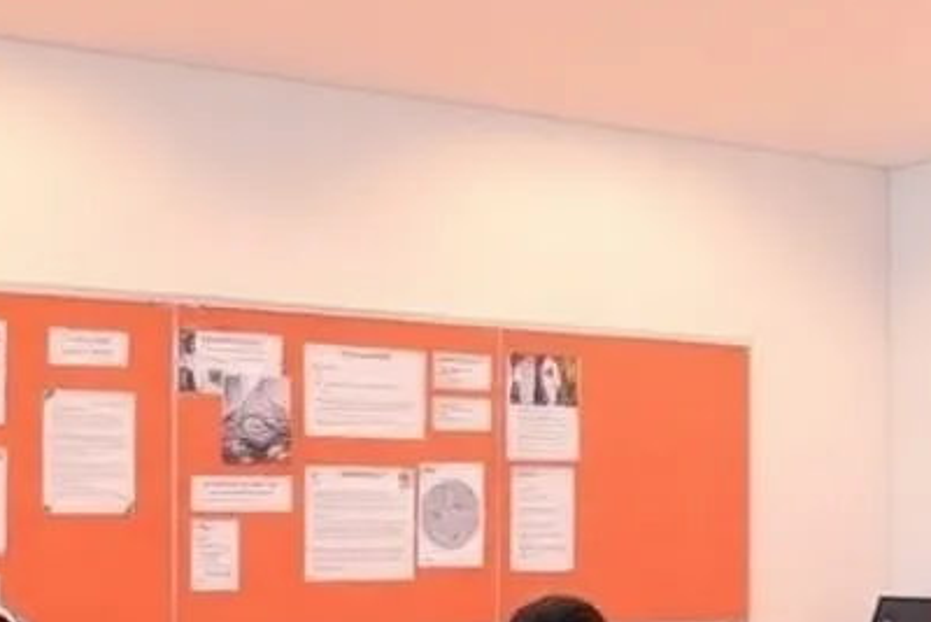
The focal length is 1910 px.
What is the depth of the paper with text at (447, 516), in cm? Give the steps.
Endpoints: (452, 463), (452, 570)
Actual span ≈ 39.5 cm
Apparent span = 570 - 463 = 107 px
Depth = focal length × actual span / apparent span = 1910 × 39.5 / 107 = 705.1 cm
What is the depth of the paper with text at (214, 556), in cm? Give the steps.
Endpoints: (214, 519), (214, 594)
Actual span ≈ 25.6 cm
Apparent span = 594 - 519 = 75 px
Depth = focal length × actual span / apparent span = 1910 × 25.6 / 75 = 651.9 cm
